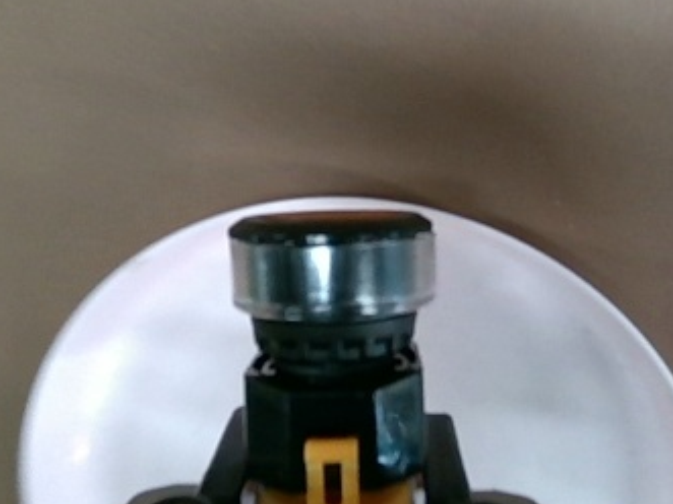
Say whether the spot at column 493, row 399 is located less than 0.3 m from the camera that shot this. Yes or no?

Yes

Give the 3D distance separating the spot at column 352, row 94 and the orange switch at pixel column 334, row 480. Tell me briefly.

I get 0.094 m.

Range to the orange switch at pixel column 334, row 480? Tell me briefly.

The orange switch at pixel column 334, row 480 sits about 0.132 m away.

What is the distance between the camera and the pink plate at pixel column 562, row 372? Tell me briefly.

The camera is 0.197 m from the pink plate at pixel column 562, row 372.

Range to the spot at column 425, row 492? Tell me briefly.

Depth: 0.131 m.

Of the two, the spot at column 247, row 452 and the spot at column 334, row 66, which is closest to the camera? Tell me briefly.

The spot at column 247, row 452, by the look of it.

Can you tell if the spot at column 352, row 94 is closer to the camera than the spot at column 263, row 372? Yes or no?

No

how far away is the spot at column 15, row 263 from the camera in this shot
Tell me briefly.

Somewhere near 0.221 m.

